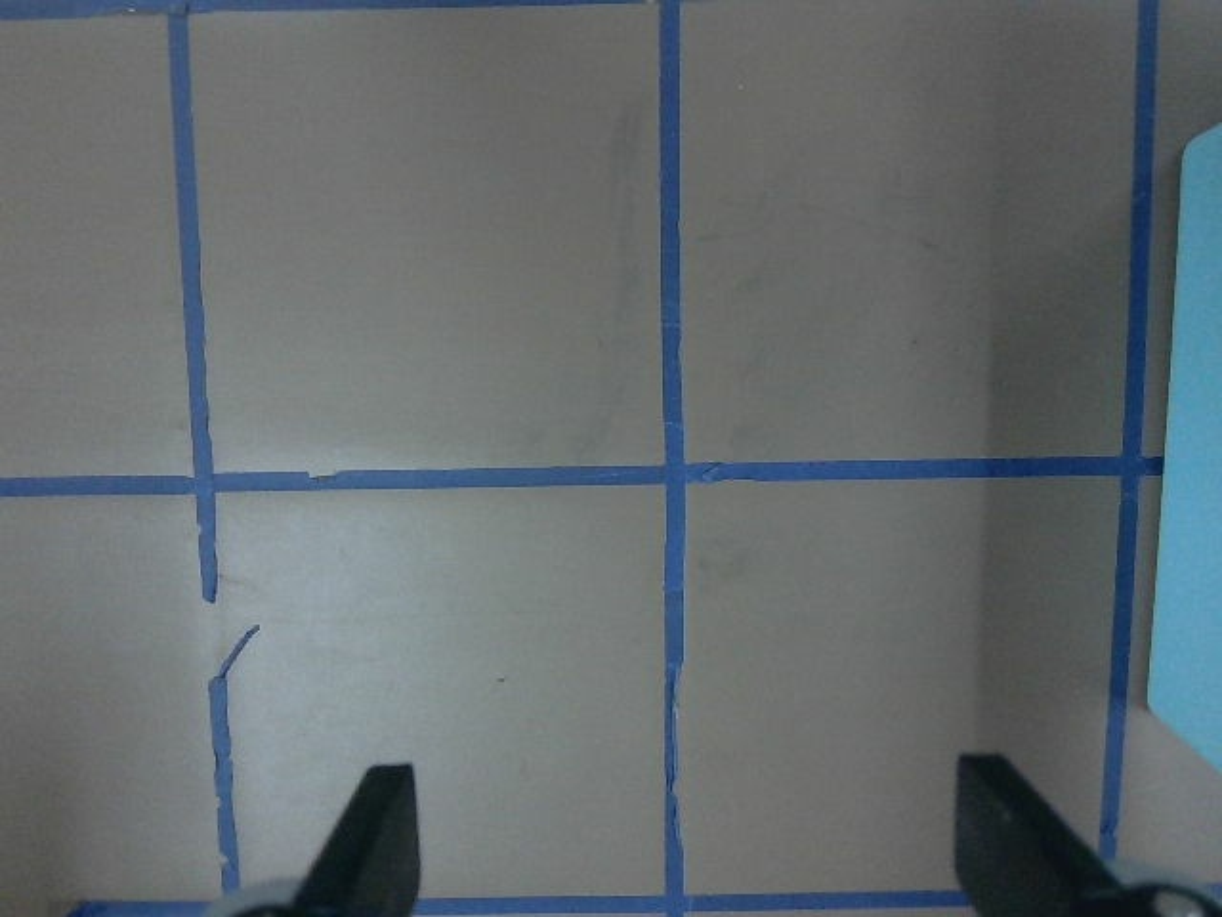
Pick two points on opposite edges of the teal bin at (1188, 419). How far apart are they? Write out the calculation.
Physical span: about 29.4 cm
Opposite edges: (1184, 148), (1184, 740)
Apparent span = 740 - 148 = 592 px
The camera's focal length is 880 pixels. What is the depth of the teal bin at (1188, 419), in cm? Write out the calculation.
Depth = focal length * physical span / apparent span = 880 * 29.4 / 592 = 43.7 cm
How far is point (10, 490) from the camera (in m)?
0.463
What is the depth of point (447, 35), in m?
0.434
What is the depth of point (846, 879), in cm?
48.7
